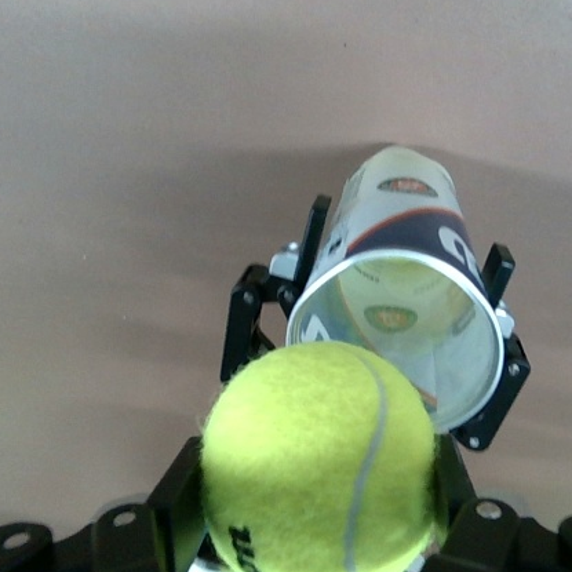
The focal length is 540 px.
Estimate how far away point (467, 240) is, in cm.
24.4
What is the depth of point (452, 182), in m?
0.357
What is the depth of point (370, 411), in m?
0.129
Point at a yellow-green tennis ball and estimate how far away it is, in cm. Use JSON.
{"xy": [320, 440], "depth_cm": 12.3}
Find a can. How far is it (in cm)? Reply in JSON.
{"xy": [394, 288], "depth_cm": 23.3}
